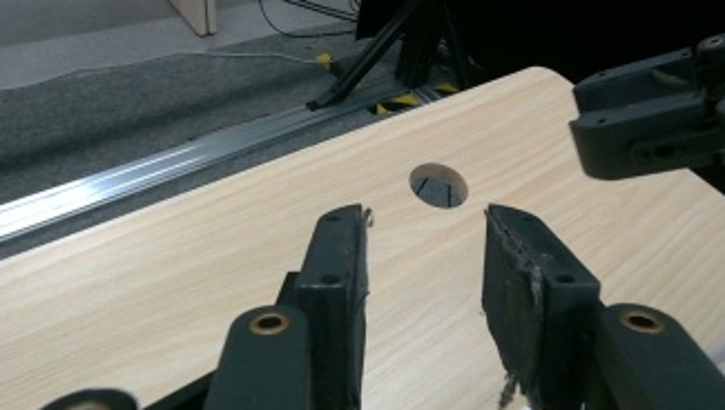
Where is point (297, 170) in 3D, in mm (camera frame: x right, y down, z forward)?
(-49, -27, 377)

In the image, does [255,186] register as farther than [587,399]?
Yes

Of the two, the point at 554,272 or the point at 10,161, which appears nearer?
the point at 554,272

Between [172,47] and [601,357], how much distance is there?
5.241ft

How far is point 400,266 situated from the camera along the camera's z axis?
33.4cm

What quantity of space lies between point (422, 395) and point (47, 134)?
121.0 centimetres

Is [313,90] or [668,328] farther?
[313,90]

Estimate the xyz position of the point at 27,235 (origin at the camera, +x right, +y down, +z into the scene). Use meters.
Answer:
(-0.666, 0.060, 0.996)

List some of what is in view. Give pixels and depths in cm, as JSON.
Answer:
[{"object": "metal floor rail", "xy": [83, 203], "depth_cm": 105.0}]

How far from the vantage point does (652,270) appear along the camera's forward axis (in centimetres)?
36.8

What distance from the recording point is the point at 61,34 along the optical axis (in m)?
1.413

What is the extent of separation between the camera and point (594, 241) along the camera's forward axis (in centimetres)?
37.9

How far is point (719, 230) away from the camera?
16.20 inches

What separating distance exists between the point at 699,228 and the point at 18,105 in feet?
4.607

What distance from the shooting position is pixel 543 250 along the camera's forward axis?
0.081 m

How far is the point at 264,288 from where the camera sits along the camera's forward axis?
306 millimetres

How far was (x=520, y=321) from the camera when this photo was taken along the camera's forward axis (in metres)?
0.080

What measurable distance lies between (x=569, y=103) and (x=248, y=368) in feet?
1.692
